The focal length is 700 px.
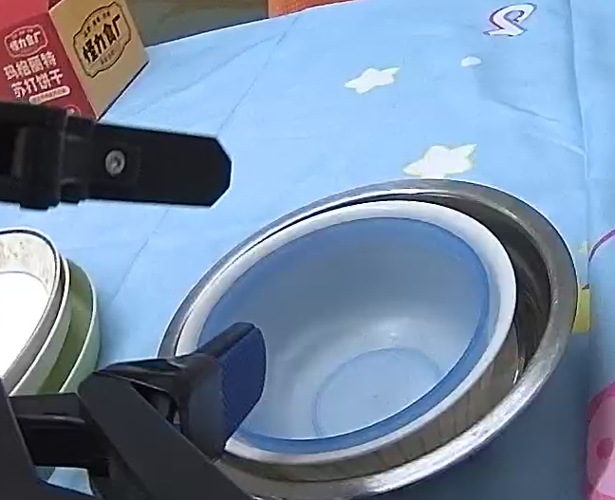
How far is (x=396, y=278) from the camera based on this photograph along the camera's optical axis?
0.842ft

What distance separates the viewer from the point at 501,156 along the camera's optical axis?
0.35m

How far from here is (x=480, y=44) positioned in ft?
1.50

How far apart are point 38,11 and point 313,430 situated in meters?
0.45

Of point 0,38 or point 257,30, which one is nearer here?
point 0,38

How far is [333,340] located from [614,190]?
5.50 inches

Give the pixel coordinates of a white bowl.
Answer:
(497, 266)

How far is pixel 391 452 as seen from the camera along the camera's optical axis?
158 mm

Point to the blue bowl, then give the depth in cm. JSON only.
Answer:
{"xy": [374, 346], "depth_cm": 26.7}

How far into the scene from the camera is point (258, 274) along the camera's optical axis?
25.8 cm

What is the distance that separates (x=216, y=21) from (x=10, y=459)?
1.79 metres

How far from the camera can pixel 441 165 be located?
36.0cm

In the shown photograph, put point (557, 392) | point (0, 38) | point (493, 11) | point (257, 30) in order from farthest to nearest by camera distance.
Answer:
1. point (257, 30)
2. point (0, 38)
3. point (493, 11)
4. point (557, 392)

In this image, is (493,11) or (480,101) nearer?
(480,101)

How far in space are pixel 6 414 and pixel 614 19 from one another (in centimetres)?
44.5

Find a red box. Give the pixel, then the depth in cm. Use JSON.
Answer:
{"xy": [27, 43], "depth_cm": 56.1}

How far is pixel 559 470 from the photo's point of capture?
0.659 feet

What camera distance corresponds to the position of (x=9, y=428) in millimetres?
80

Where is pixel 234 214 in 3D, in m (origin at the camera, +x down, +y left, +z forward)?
(-0.019, 0.040, 0.394)

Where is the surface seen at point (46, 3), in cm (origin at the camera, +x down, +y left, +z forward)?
(-19.4, 22.5, 53.9)

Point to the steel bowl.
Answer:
[531,299]
